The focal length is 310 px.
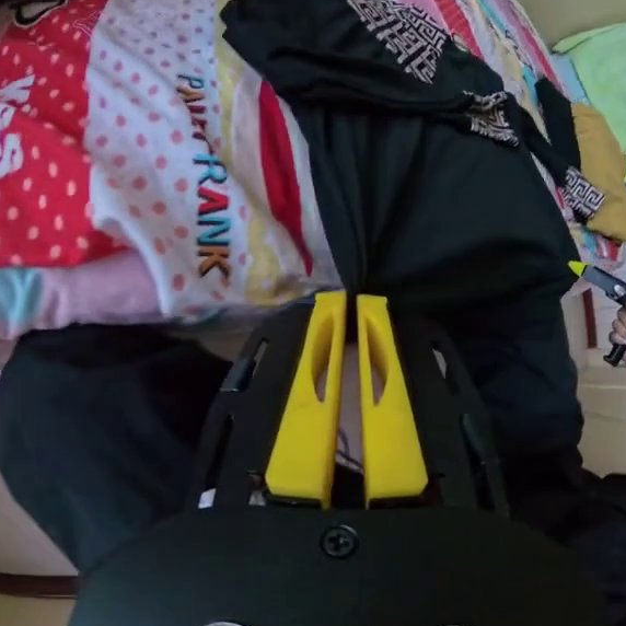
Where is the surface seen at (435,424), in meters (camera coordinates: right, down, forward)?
(0.030, 0.029, 0.072)

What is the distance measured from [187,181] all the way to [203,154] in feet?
0.06

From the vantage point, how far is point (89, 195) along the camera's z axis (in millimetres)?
125

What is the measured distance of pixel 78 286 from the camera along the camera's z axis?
15.9 centimetres

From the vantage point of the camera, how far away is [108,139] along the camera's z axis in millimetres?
149

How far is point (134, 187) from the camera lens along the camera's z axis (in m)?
0.16

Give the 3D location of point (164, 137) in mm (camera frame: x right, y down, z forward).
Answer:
(-92, -103, 158)

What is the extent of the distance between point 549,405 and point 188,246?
0.47m

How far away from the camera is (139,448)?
15.9 centimetres

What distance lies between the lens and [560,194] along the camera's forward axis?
1.565 feet

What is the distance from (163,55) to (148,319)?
0.650 feet

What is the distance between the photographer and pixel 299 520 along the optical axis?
51 mm

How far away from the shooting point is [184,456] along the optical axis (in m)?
0.17

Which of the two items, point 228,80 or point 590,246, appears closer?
point 228,80

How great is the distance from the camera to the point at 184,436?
17.5 cm

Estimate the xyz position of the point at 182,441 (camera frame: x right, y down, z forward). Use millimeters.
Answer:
(-81, 78, 173)

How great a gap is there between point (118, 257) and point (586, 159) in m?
0.83

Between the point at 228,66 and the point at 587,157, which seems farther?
the point at 587,157

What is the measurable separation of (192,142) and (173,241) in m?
0.06

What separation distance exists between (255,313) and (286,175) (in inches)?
3.90

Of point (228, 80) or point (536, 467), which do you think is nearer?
point (228, 80)

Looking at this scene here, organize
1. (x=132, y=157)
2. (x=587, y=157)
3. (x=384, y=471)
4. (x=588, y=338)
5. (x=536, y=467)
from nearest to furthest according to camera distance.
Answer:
1. (x=384, y=471)
2. (x=132, y=157)
3. (x=536, y=467)
4. (x=587, y=157)
5. (x=588, y=338)

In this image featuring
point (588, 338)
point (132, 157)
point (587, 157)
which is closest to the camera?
point (132, 157)
